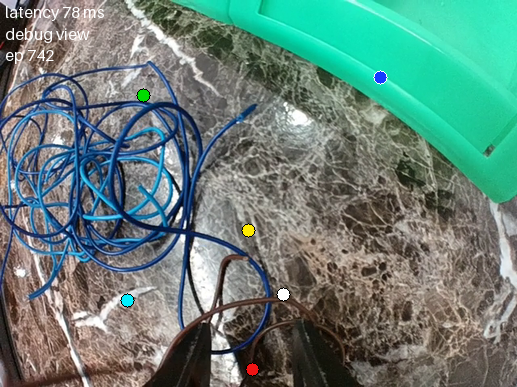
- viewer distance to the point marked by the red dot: 98 millimeters
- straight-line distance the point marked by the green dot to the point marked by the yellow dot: 99 millimeters
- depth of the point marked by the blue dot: 71 millimeters
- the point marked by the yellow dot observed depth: 110 millimeters
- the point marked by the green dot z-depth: 143 millimeters
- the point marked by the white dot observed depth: 101 millimeters
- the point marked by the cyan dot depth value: 122 millimeters
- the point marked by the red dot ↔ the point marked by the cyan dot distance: 70 millimeters
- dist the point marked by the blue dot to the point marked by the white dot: 83 millimeters
